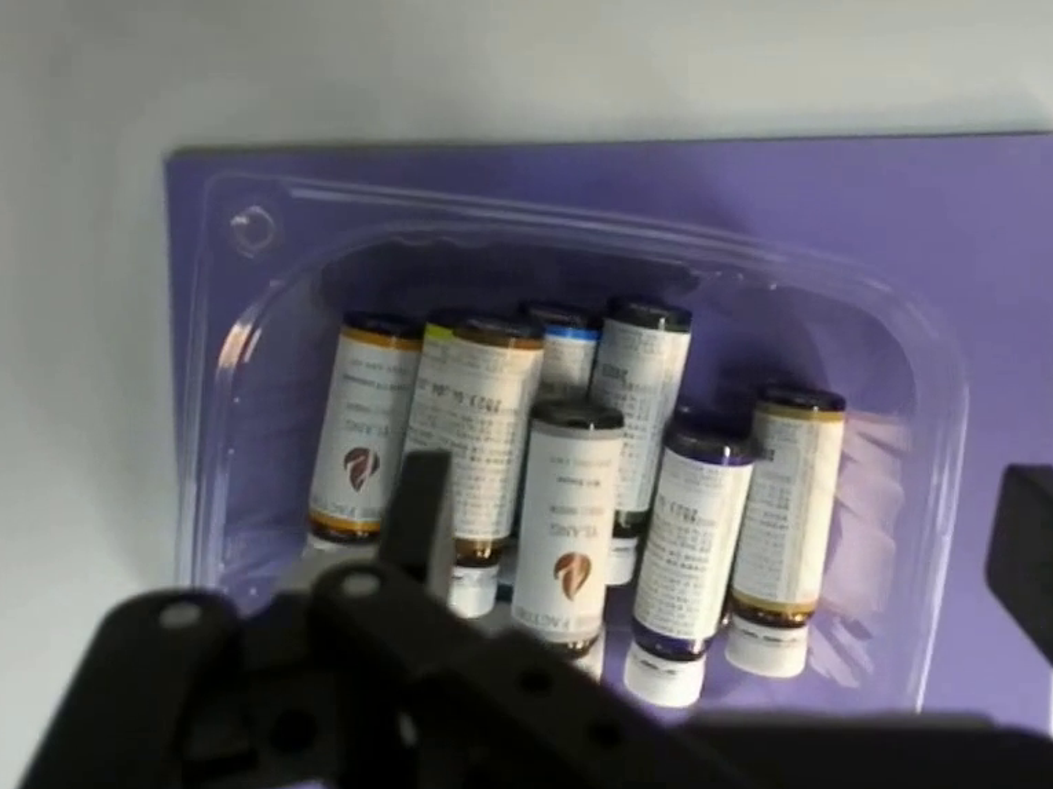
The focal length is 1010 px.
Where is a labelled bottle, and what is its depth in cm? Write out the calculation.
Location: (567, 525)
Edges: (520, 525), (611, 534)
Size in pixels = √((611 - 520)² + (534 - 525)²) = 91 px
Actual size ≈ 2.4 cm
Depth = focal length · actual size / size in pixels = 1010 · 2.4 / 91 = 26.6 cm
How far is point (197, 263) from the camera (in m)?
0.303
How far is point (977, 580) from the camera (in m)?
0.288
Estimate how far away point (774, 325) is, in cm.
28.7
